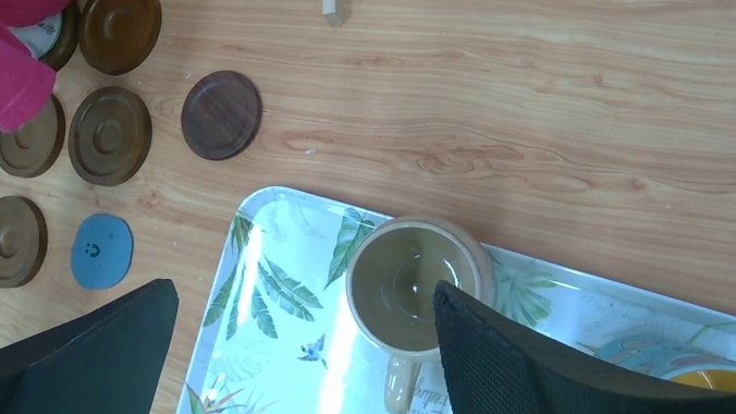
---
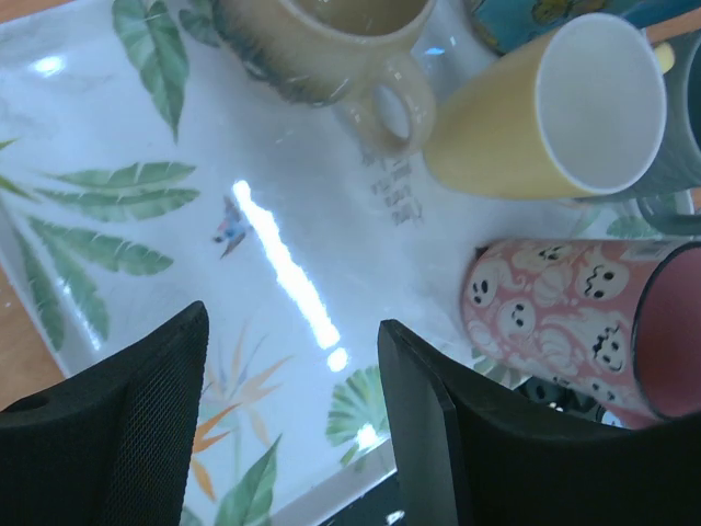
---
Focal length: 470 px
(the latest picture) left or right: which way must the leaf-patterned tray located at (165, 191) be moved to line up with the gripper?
right
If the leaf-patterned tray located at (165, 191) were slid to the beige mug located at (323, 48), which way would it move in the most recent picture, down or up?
up
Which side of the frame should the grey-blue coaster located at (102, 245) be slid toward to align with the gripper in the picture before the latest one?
right
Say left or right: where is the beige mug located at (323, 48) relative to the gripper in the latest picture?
right
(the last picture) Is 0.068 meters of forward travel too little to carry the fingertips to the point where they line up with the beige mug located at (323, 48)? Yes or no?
yes
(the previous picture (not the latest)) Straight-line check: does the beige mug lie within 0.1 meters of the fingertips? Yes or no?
no
